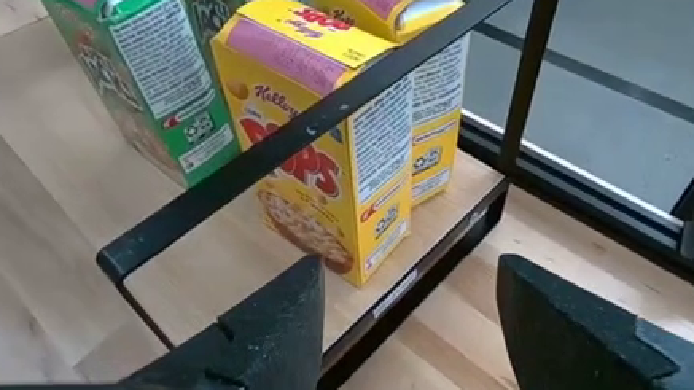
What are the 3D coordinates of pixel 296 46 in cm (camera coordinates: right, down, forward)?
(-1.8, -5.3, 18.7)

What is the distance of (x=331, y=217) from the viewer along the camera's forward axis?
235 millimetres

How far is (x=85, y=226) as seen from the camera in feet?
1.014

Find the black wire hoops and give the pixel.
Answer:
(325, 107)

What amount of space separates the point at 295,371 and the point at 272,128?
0.157 m

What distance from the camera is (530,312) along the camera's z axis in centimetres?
8.8

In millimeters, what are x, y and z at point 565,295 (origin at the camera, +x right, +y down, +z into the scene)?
(36, 16, 83)

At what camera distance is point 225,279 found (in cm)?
27.8

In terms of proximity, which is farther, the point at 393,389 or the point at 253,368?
the point at 393,389

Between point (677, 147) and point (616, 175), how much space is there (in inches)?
9.60

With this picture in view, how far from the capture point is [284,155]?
0.144m

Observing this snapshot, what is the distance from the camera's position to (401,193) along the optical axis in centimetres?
24.6

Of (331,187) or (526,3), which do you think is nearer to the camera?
(331,187)

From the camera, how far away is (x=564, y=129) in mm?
1640

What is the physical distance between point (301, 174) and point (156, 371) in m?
0.170

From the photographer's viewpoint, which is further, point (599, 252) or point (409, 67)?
point (599, 252)

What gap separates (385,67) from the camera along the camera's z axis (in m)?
0.165

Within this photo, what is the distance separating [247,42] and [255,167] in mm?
77
